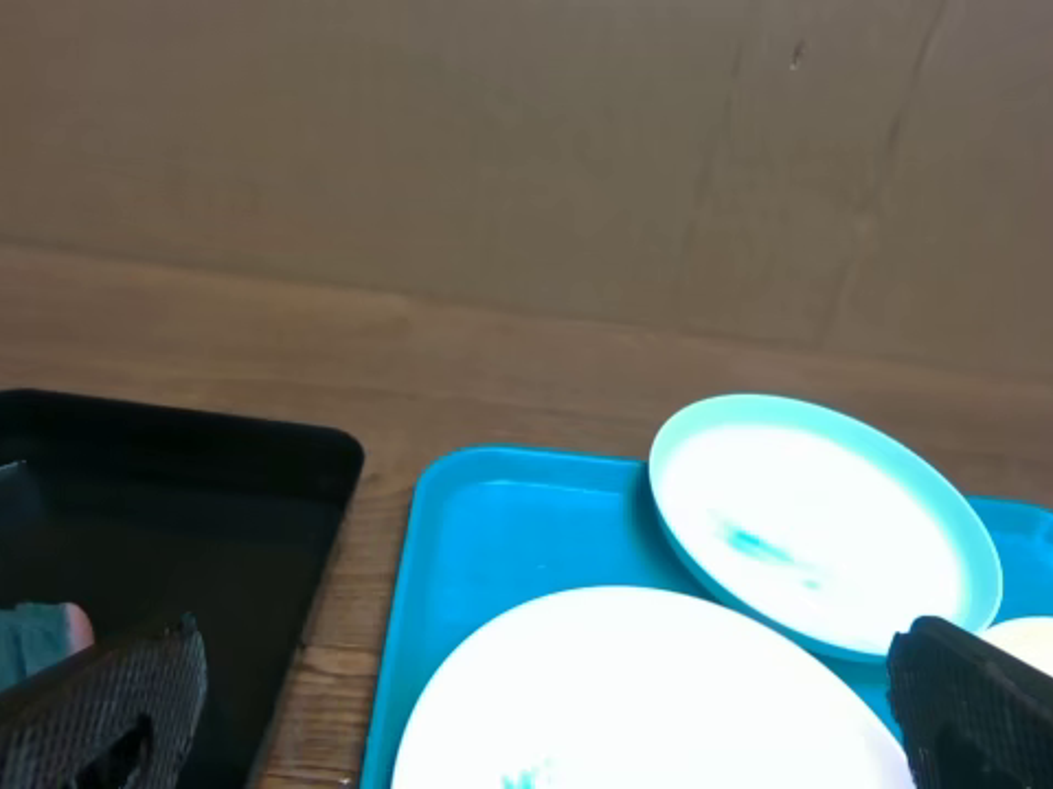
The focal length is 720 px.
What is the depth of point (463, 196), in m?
0.57
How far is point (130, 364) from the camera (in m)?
0.44
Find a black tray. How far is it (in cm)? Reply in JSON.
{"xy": [150, 513], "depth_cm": 33.4}
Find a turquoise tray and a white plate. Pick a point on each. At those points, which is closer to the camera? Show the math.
Turquoise tray: at (536, 524), depth ≈ 37.3 cm
White plate: at (619, 689), depth ≈ 29.1 cm
Compare the depths: 29.1 < 37.3
Closer: white plate
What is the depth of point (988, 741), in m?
0.08
